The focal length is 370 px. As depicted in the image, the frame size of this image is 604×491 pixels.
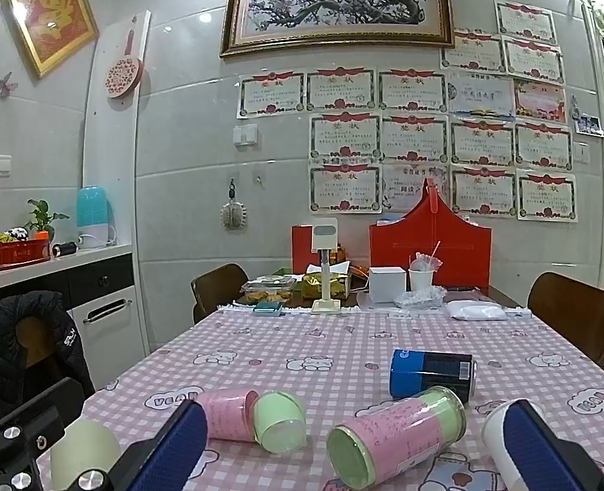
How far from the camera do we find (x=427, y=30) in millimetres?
1286

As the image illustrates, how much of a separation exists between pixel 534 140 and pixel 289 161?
0.998 meters

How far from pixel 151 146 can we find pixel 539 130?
5.484 feet

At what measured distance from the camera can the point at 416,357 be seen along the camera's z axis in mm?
453

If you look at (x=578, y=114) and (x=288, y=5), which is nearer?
(x=578, y=114)

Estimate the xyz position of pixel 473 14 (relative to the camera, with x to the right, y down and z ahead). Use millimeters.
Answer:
(674, -1029, 1248)

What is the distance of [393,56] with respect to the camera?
1342 millimetres

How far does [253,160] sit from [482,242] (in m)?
0.936

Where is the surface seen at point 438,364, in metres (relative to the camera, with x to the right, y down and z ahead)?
(0.174, 0.151, 0.435)

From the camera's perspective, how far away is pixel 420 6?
1.278m

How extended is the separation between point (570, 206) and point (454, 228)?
611mm

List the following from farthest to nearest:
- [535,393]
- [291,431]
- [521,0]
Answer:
1. [521,0]
2. [535,393]
3. [291,431]

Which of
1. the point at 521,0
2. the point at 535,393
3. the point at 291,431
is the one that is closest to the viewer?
the point at 291,431

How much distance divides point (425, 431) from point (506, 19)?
1671mm

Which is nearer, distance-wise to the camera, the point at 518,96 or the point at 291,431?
the point at 291,431

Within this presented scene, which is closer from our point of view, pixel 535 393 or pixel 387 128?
pixel 535 393

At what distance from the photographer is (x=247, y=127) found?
148.7 centimetres

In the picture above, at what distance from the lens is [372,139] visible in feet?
4.563

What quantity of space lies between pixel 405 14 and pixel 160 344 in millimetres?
1841

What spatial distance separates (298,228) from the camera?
4.373 ft

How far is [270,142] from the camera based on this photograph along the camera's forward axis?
1.474m

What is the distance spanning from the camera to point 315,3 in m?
1.370

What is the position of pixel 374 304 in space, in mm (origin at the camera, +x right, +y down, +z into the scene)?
(193, 157, 977)
